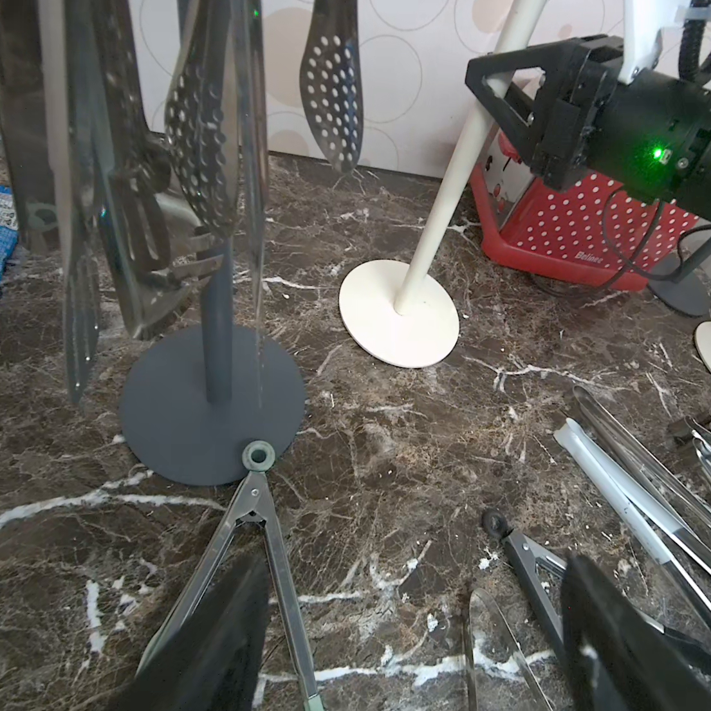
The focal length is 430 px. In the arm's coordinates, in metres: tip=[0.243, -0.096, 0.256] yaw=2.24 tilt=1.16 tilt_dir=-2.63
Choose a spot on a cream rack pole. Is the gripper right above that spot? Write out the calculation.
Cream rack pole: at (452, 198)
Where the gripper would land: (289, 657)
Gap right in the image ≈ 0.071 m
Gap up in the image ≈ 0.292 m
Image right, in the arm's axes = (cos(yaw), sin(yaw)) = (cos(2.24), sin(2.24)) = (-0.620, 0.784)
Image up, in the arm's axes = (-sin(yaw), cos(yaw)) = (-0.784, -0.620)
Move = gap right × image right + gap up × image up = 0.071 × (-0.620, 0.784) + 0.292 × (-0.784, -0.620) = (-0.273, -0.125) m
New position = tip + move = (0.243, -0.096) + (-0.273, -0.125) = (-0.030, -0.221) m
Distance to move = √((-0.273)² + (-0.125)²) = 0.300 m
Lined up (within 0.02 m)? 0.300 ≥ 0.02, so no
